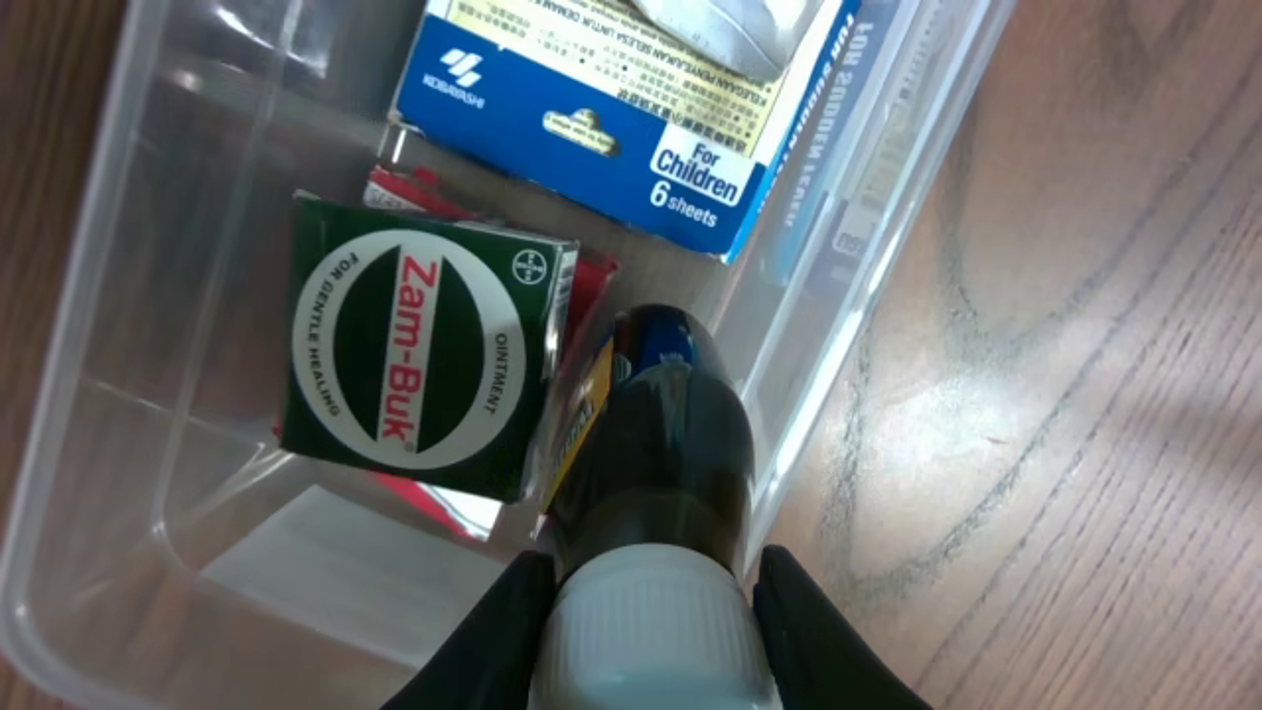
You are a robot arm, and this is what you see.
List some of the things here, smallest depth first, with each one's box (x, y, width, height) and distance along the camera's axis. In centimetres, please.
1. white plastic object: [534, 544, 241, 166], 7.0 cm
2. green Zam-Buk ointment box: [280, 195, 298, 306], 14.4 cm
3. blue and yellow box: [392, 0, 468, 262], 16.7 cm
4. clear plastic container: [0, 0, 1012, 708], 22.7 cm

